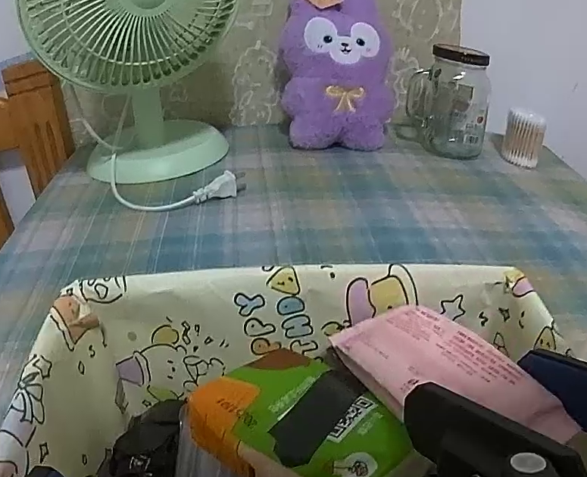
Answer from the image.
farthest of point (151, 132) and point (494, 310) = point (151, 132)
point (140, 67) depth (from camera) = 40.0 centimetres
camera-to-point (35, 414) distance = 12.2 centimetres
